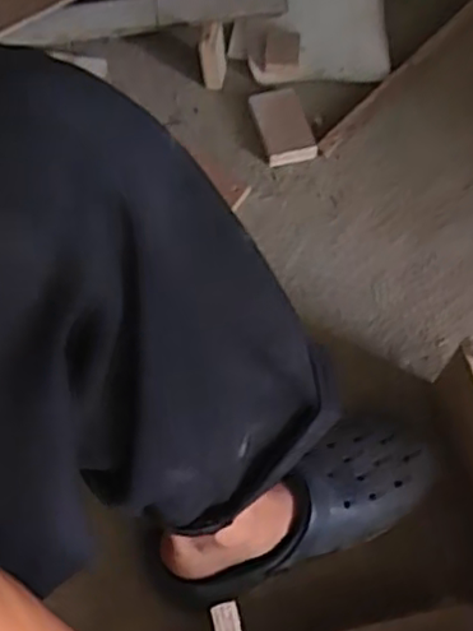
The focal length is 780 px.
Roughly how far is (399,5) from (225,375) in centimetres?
80.1

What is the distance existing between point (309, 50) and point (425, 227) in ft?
0.991

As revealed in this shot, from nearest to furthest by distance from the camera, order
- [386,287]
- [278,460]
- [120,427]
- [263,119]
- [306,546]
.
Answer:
1. [120,427]
2. [278,460]
3. [306,546]
4. [386,287]
5. [263,119]

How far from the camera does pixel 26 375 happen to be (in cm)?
28.2

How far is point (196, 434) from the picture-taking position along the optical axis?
17.11 inches

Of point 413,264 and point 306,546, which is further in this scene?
point 413,264

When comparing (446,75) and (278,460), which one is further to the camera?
(446,75)

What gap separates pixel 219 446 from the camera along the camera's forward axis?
1.558ft

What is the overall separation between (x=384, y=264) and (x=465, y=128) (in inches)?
8.99

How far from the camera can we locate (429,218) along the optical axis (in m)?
0.885

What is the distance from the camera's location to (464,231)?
87.8 cm

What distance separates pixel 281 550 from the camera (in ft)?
2.039

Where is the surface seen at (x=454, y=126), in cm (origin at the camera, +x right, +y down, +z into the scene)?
(26.4, -22.7, 95.2)

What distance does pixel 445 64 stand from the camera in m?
0.989

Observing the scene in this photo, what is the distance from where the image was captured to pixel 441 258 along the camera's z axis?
864 mm

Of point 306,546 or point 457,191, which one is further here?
point 457,191

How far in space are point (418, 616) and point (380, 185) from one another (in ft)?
1.594

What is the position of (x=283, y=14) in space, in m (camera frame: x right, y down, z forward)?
(0.060, -0.383, 1.010)

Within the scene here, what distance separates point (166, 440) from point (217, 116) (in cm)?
61.0

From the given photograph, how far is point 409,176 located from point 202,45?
0.294 meters

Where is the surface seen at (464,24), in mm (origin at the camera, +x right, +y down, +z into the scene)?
(294, -373, 1019)

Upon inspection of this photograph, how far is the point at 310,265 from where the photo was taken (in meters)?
0.857

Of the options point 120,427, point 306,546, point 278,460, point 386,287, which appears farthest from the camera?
point 386,287
